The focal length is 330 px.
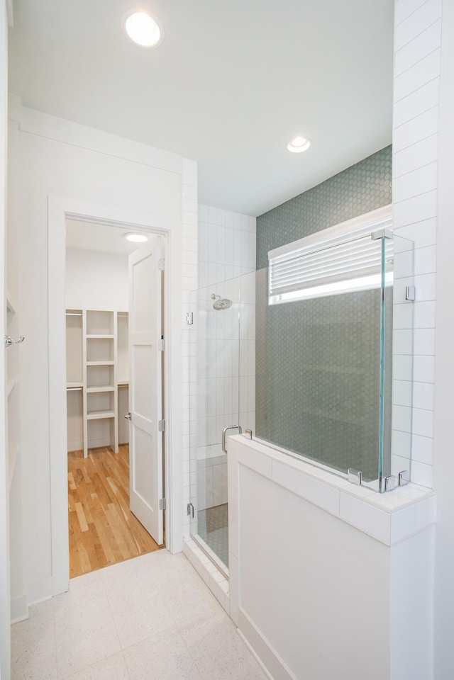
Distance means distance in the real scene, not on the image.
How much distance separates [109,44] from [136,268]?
1.48 m

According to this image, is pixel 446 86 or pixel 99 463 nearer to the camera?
pixel 446 86

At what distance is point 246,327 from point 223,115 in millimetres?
1192

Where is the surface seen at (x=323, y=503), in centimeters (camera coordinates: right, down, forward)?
(31, 53, 109)

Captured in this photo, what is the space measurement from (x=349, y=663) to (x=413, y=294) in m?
1.16

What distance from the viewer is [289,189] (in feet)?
8.86

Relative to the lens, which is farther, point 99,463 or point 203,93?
point 99,463

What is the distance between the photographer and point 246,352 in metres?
1.71

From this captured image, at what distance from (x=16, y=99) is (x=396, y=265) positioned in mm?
1964

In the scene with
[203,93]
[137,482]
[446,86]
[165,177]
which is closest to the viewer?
[446,86]

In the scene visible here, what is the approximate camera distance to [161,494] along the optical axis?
2293 millimetres

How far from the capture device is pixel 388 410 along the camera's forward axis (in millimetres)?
1052

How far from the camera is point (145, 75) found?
5.15ft

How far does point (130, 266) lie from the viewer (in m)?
2.83

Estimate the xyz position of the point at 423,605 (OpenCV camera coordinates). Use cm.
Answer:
(58, 78, 98)

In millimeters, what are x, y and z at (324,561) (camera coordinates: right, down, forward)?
(321, 730, 1101)

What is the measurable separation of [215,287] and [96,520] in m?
2.07

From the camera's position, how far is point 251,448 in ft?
4.83

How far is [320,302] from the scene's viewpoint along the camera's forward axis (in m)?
1.27

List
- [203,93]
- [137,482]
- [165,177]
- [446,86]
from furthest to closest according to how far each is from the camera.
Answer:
[137,482] → [165,177] → [203,93] → [446,86]

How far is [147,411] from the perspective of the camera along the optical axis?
8.02ft

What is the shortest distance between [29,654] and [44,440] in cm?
92

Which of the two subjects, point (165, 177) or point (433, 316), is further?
point (165, 177)
